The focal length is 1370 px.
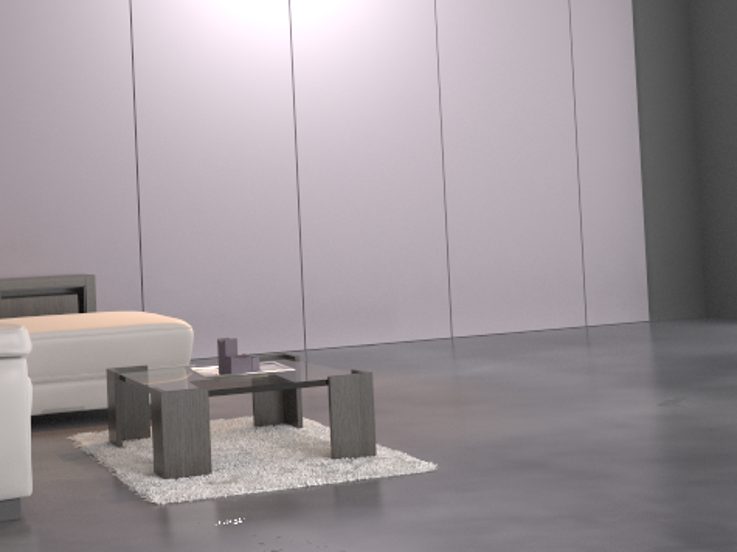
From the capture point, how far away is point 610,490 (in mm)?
3837

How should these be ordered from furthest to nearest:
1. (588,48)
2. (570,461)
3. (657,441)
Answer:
(588,48), (657,441), (570,461)

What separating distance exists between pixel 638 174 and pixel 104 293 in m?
3.74

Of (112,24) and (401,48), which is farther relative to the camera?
(401,48)

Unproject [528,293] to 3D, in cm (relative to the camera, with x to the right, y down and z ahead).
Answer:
(106, 12, 914)

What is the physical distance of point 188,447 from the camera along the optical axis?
4300mm

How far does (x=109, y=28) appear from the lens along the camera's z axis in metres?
8.10

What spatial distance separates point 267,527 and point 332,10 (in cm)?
552

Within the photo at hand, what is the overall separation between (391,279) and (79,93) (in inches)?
89.2

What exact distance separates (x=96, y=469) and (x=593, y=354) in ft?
11.7

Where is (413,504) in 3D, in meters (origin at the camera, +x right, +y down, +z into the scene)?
(0.12, 0.62, 3.79)

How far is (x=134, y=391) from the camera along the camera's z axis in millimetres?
5130

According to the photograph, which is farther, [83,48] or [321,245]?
[321,245]

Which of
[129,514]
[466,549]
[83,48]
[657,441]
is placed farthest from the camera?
[83,48]

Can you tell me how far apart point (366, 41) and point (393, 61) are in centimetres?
22

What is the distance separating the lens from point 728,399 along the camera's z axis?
5506 mm

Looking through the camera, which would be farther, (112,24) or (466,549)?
(112,24)

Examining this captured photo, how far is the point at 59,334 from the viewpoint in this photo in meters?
5.65

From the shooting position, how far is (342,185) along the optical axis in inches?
341

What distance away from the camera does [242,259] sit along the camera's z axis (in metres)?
8.43

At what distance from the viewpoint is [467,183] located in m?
8.96

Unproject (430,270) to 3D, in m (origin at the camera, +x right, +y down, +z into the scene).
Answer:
(0.40, -0.04, 8.88)

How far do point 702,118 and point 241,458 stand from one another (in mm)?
5914
